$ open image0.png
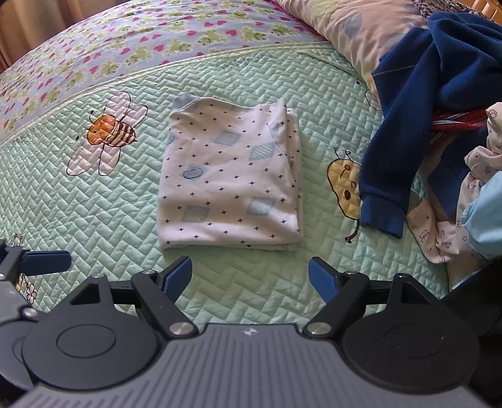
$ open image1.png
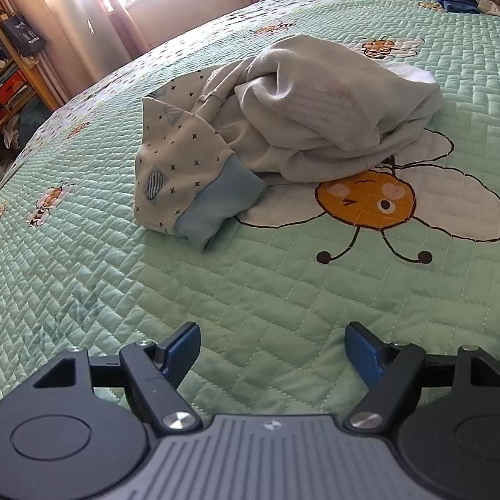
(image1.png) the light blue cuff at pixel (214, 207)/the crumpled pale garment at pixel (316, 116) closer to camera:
the crumpled pale garment
